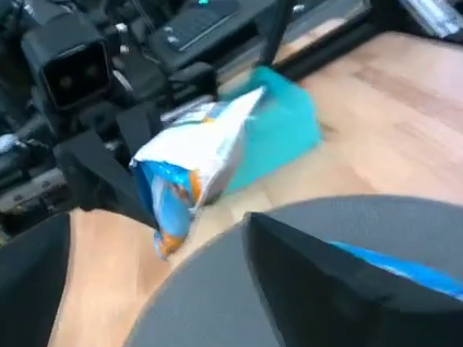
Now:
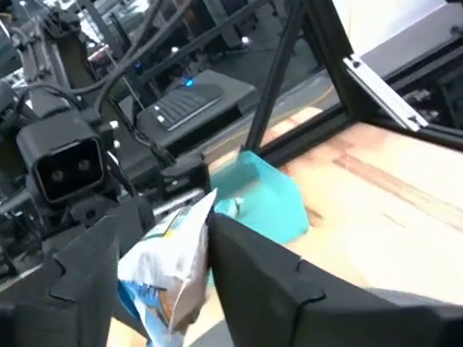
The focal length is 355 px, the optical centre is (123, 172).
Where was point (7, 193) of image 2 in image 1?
[18, 122]
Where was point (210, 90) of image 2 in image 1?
[225, 5]
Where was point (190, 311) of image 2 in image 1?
moved
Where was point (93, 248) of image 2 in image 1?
on the gripper
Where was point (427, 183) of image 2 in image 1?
[451, 91]
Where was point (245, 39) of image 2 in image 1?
out of view
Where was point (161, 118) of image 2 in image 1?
[171, 38]
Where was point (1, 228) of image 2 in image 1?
[15, 159]
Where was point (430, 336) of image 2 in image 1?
on the gripper
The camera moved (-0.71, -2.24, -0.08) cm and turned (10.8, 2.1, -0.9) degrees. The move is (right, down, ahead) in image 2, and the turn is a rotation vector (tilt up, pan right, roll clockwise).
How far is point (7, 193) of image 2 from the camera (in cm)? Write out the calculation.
In image 1: (18, 122)
Lens distortion: small
Corrected for the turn = (18, 122) rotated by (-10.8, -2.1, 0.9) degrees = (5, 187)
Parallax in y = 187 - 193 = -6 px, too small to triangulate
Depth by eye ≈ 108.7 cm
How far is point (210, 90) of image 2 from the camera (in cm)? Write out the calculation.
In image 1: (225, 5)
Lens distortion: small
Corrected for the turn = (225, 5) rotated by (-10.8, -2.1, 0.9) degrees = (207, 83)
Parallax in y = 83 - 90 = -7 px, too small to triangulate
Depth by eye ≈ 107.0 cm
